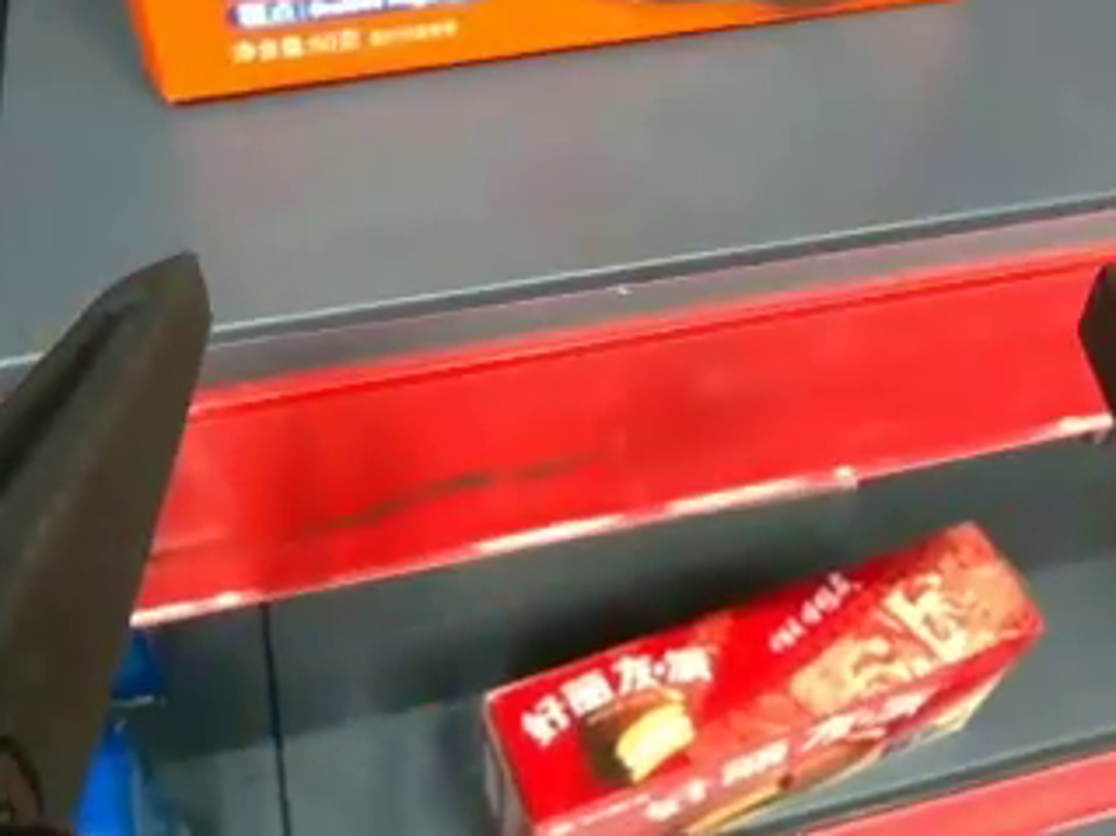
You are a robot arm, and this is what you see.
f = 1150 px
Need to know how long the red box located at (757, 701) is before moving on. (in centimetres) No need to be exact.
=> 24 centimetres.
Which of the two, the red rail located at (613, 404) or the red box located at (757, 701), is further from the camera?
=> The red box.
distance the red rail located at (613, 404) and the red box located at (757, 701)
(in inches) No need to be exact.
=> 12 inches.
